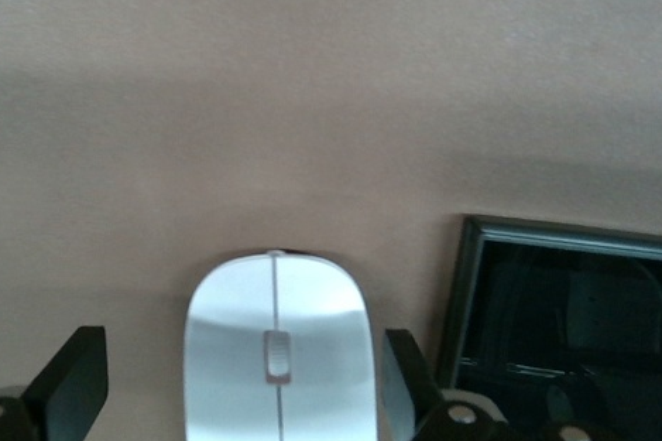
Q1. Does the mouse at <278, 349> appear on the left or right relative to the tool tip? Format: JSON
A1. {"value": "right"}

